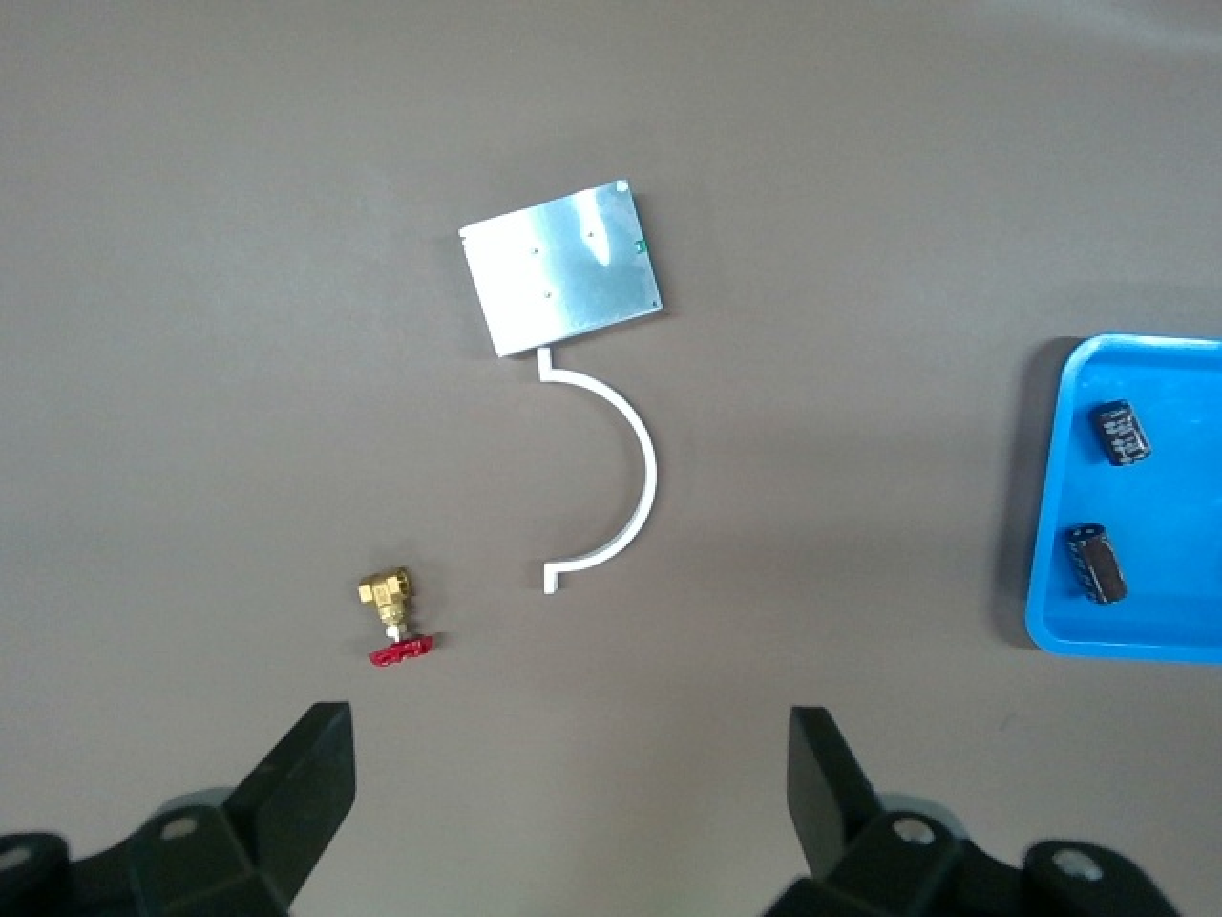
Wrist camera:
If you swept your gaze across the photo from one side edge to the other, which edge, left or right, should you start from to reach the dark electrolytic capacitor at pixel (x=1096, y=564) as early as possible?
right
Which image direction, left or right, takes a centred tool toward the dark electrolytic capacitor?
right
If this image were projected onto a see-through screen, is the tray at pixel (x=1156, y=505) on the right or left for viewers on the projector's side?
right
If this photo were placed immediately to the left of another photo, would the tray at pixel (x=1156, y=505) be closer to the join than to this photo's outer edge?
yes
